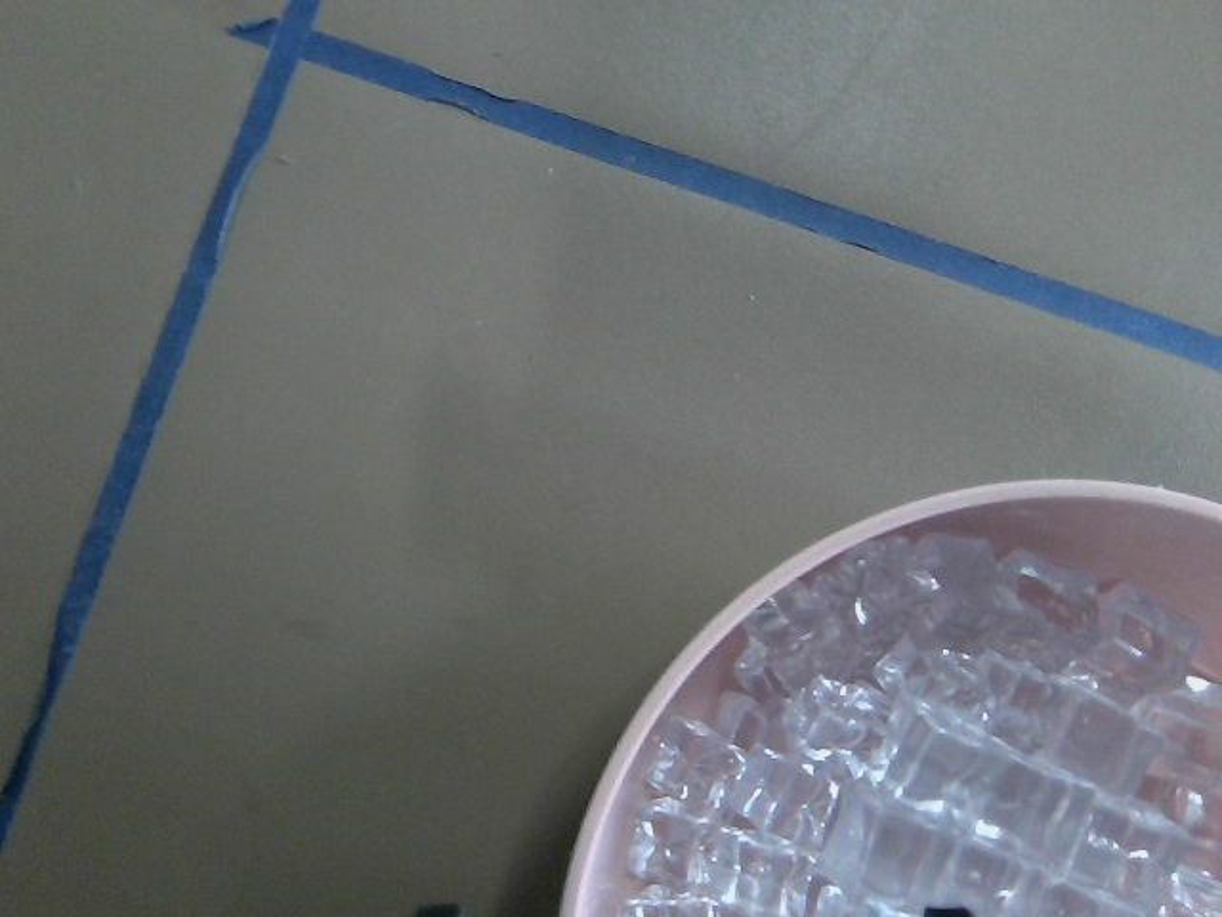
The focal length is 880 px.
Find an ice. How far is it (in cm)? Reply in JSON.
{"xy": [694, 768], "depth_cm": 22.8}
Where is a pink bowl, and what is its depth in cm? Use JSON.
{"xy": [1148, 535], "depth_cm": 19.5}
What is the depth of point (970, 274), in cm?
27.6
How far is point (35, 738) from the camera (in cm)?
27.3
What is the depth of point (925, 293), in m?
0.276
